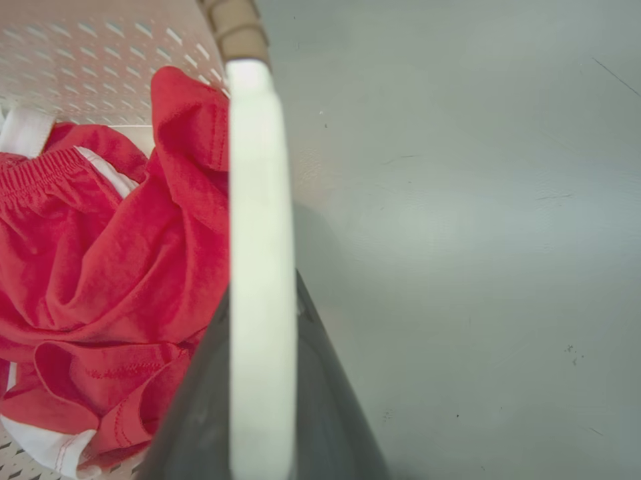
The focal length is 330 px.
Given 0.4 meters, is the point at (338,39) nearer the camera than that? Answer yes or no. Yes
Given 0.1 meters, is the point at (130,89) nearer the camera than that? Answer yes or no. No
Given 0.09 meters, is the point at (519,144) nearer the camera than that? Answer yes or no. No
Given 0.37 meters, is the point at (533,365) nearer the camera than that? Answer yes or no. Yes
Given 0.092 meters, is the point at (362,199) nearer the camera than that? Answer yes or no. No
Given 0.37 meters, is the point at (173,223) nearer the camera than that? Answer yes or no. Yes
